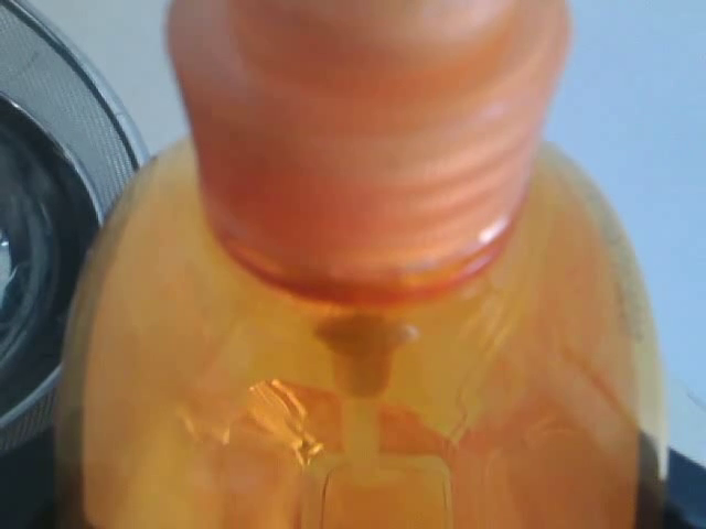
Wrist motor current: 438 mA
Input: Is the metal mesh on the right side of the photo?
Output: No, the metal mesh is on the left side of the photo.
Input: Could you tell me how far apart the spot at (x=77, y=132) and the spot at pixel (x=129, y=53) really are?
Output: Around 6.3 inches.
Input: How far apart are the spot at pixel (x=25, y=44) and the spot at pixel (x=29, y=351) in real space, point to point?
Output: Around 4.2 inches.
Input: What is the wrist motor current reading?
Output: The wrist motor current reading is 438 mA.
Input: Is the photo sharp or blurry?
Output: The photo is rather blurry, especially close to the camera.
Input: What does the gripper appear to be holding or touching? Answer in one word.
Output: Bottle
